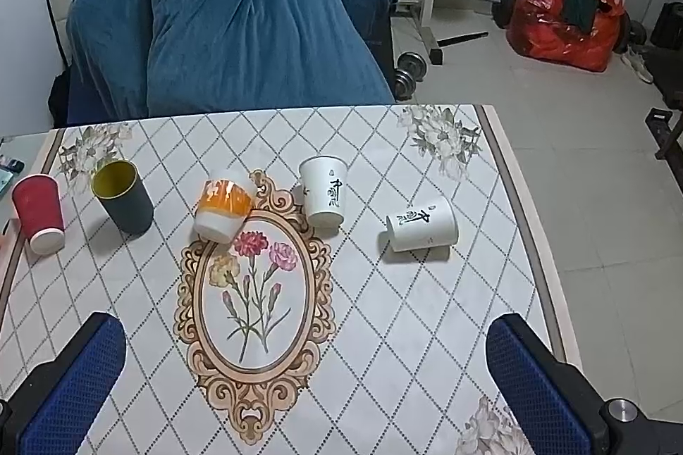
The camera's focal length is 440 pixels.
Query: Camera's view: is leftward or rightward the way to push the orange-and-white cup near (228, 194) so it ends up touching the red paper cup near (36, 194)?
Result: Leftward.
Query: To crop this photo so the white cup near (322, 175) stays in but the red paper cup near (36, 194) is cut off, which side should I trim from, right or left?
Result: Left.
